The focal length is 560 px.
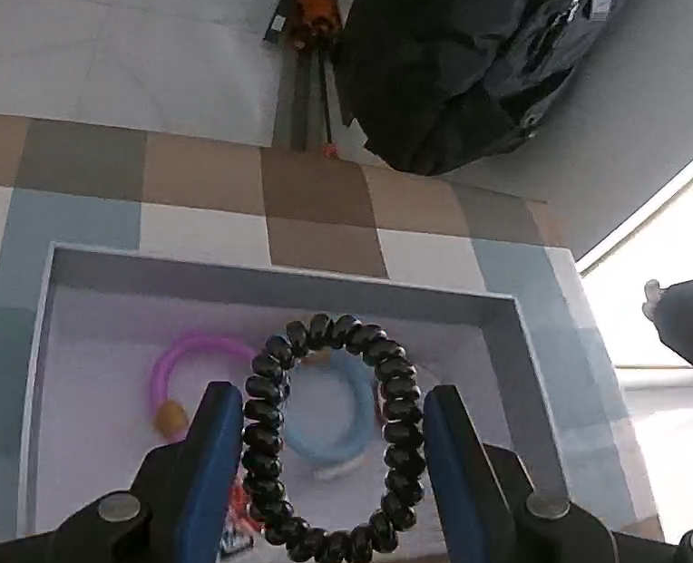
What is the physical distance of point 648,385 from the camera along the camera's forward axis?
987mm

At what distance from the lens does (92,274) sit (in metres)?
0.171

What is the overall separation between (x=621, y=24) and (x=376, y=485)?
17.66 inches

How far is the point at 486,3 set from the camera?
1.354ft

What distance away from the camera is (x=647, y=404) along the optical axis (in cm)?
99.9

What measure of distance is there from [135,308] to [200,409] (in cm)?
9.9

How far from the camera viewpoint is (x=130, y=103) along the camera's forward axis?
855 mm

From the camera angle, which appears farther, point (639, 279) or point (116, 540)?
point (639, 279)

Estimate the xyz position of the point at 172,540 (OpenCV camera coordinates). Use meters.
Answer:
(-0.025, 0.038, 0.073)

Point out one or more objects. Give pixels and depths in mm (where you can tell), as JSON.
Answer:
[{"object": "black beaded bracelet", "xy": [331, 436]}, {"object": "grey tray", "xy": [499, 364], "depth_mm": 231}]

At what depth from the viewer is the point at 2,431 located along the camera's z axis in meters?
0.172

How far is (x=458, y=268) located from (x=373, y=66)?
31.2cm

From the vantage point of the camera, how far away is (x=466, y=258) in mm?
323

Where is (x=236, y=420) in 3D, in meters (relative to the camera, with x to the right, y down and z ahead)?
(-0.022, 0.028, 0.109)

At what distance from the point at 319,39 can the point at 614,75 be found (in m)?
0.740

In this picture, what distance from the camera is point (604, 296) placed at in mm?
558

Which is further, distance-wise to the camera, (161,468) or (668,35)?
(668,35)

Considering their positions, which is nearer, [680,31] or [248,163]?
[248,163]
